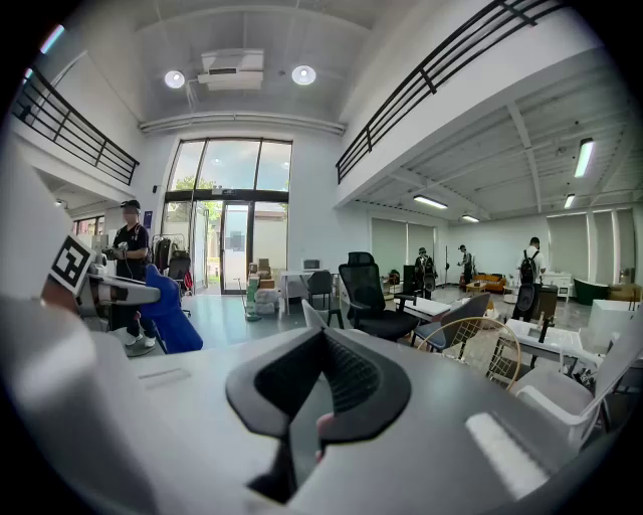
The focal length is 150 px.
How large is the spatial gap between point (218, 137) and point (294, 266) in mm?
4351

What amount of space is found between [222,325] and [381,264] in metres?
4.208

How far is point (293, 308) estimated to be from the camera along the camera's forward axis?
9.526 feet

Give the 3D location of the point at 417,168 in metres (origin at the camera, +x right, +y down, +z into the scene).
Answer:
(1.611, -1.509, 2.202)

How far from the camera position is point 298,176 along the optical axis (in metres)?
3.693

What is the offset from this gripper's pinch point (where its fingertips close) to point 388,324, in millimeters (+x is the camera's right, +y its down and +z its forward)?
(557, 553, 1092)

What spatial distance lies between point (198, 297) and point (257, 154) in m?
4.053

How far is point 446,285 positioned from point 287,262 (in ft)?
18.886

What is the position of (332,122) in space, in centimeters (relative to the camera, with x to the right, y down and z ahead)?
(19.0, -366.8, 340.8)

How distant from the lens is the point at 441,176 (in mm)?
2272

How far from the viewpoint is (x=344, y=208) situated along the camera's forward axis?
4.032 metres

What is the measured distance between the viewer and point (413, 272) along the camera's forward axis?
13.438 ft

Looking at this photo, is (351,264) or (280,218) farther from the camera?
(280,218)

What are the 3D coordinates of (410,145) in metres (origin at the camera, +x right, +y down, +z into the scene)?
(1.007, -1.294, 1.424)

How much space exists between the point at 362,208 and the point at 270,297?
332.8 centimetres

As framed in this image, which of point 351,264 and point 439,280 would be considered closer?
point 351,264

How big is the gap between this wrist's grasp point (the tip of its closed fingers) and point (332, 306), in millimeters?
3104

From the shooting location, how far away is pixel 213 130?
2831mm

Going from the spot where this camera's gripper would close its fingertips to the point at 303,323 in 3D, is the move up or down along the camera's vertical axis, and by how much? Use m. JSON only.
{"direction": "down", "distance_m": 1.030}

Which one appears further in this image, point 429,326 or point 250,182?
point 250,182

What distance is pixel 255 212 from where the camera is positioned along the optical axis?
11.895 ft

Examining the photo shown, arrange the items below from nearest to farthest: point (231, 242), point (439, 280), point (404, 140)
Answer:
point (404, 140) < point (231, 242) < point (439, 280)

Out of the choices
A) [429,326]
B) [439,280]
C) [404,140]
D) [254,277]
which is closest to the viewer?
[429,326]

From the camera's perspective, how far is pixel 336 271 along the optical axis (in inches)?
156.83

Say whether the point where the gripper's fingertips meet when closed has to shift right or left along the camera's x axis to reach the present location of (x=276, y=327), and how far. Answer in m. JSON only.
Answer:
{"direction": "left", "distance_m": 0.713}

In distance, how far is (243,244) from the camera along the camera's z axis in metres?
3.529

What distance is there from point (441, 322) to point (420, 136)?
6.053ft
